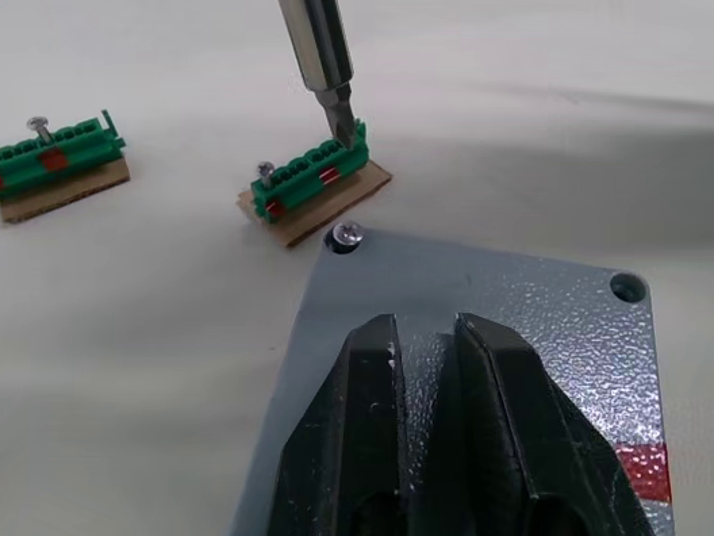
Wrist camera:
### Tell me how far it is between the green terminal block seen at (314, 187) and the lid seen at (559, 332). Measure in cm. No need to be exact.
roughly 11 cm

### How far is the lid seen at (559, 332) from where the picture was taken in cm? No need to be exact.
roughly 10 cm

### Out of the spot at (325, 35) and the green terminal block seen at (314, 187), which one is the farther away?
the green terminal block seen at (314, 187)

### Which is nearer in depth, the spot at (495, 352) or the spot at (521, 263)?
the spot at (495, 352)

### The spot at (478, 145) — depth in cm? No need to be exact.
roughly 21 cm

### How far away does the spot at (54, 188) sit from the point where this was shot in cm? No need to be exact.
roughly 19 cm

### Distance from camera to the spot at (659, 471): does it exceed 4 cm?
yes

